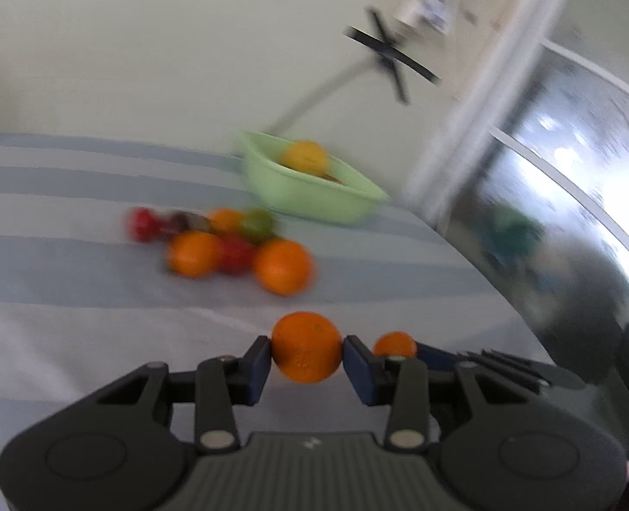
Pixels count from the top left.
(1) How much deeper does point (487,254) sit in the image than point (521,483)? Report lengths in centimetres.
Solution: 60.5 cm
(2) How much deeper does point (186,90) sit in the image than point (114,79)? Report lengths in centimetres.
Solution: 6.5 cm
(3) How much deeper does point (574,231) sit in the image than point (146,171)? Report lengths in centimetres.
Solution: 17.6 cm
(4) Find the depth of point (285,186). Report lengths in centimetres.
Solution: 32.4 cm
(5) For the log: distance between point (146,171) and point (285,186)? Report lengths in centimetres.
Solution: 15.2 cm
